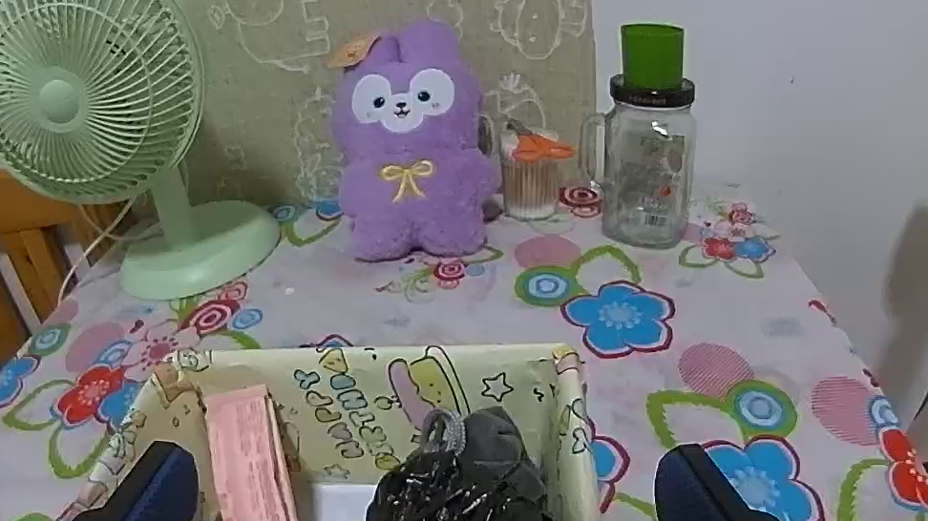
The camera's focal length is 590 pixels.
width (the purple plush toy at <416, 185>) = 125mm
